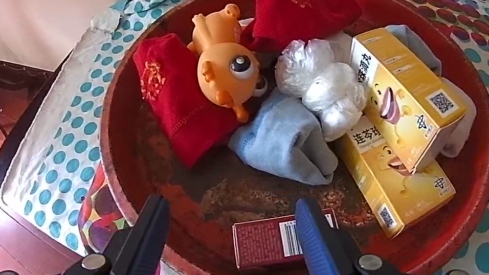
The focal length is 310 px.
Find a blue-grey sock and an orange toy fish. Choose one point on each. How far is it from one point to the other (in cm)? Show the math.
Blue-grey sock: pixel (278, 142), depth ≈ 19.2 cm
Orange toy fish: pixel (226, 70), depth ≈ 20.6 cm
Offset across the image ≈ 5.6 cm
Depth offset = 20.6 − 19.2 = 1.4 cm
Total distance = √(offset across the image² + depth offset²) = √(5.6² + 1.4²) = 5.8 cm
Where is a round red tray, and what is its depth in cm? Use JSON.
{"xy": [484, 167], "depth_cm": 17.0}
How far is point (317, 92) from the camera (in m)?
0.198
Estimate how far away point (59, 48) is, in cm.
96.2
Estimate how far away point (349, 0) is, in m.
0.252
